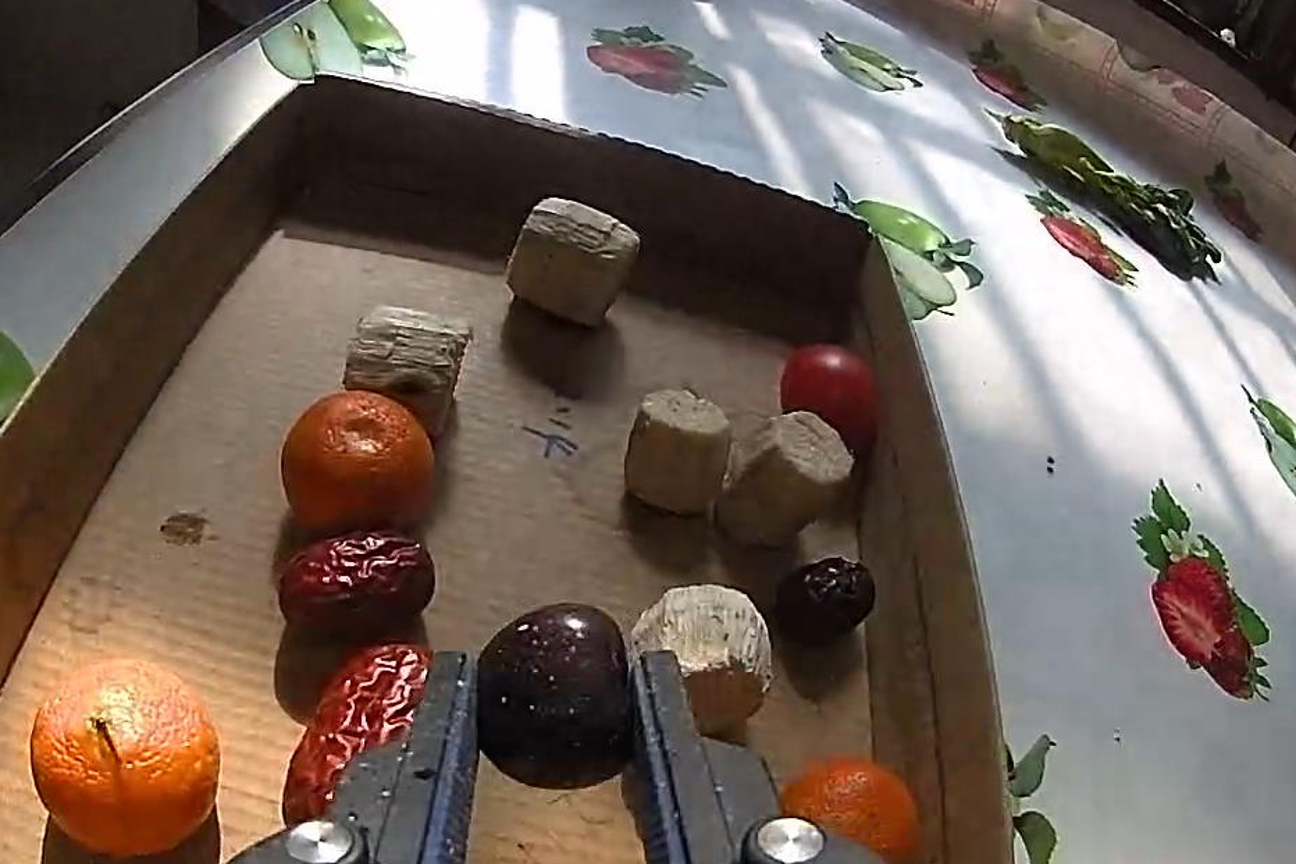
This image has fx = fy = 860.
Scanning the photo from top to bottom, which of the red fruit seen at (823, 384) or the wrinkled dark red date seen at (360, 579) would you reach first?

The red fruit.

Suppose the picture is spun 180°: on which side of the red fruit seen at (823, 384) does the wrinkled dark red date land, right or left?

Right.

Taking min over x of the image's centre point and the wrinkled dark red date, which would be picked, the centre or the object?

The object.

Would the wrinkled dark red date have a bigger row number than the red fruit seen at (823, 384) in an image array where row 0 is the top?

Yes.

